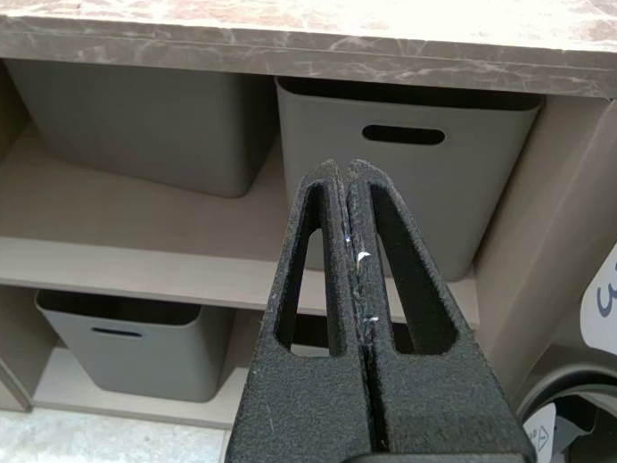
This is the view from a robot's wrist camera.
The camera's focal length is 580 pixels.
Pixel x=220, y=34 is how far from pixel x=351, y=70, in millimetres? 96 millimetres
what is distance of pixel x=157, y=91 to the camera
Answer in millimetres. 718 millimetres
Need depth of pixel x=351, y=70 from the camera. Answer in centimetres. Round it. 41 centimetres
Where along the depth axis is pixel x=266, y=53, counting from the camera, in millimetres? 405 millimetres
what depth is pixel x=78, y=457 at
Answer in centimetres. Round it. 106 centimetres
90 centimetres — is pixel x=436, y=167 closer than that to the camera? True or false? True
